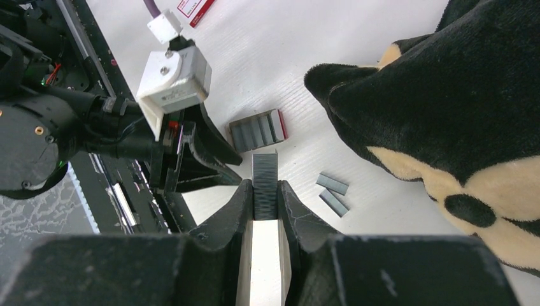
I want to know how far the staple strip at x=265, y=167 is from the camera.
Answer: About 5.3 in.
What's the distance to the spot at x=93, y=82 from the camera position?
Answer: About 17.0 in.
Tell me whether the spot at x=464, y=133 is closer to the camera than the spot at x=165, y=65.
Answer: Yes.
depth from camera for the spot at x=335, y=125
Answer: About 9.9 in.
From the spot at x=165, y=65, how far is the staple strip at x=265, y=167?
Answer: About 4.9 in.
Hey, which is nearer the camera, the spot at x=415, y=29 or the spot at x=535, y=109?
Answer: The spot at x=535, y=109.
